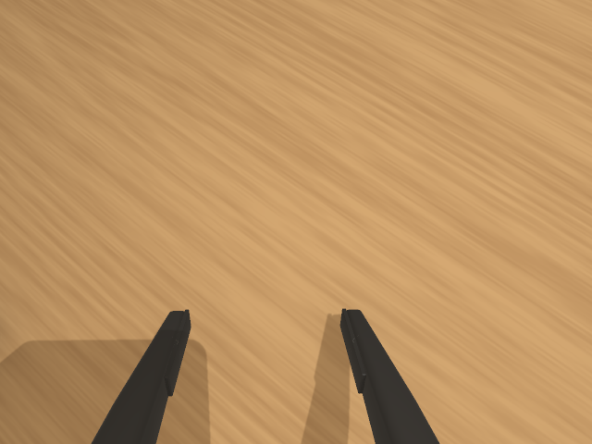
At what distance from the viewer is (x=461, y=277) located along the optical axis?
14.9 centimetres

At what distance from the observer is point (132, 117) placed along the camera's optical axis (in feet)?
0.566

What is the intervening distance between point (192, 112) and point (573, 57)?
189 millimetres

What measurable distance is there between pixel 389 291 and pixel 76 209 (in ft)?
0.513

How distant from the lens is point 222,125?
6.68 inches

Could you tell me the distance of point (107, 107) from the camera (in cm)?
17.4

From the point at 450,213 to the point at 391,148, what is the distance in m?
0.040

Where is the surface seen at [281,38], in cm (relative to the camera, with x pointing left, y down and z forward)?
(0.8, -9.9, 18.0)

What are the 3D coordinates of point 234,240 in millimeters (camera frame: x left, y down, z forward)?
(29, 9, 156)

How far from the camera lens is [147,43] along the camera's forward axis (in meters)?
0.183

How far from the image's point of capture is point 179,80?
0.176 metres

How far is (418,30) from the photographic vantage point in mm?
178

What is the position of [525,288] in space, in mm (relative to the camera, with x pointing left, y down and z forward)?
(-96, 28, 148)

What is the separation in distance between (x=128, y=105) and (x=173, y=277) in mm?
97

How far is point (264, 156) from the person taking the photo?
0.541 feet

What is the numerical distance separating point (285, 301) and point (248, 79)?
115mm

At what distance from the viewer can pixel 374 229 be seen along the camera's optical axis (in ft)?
0.509
